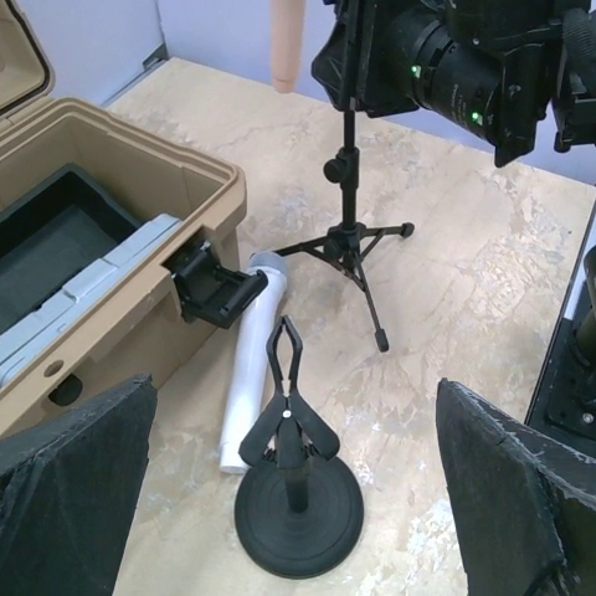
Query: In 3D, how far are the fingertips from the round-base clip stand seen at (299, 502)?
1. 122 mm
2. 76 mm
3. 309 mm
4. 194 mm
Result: 3
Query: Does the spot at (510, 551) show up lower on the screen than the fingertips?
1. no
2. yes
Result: 2
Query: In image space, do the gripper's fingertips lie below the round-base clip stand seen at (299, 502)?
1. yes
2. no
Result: 2
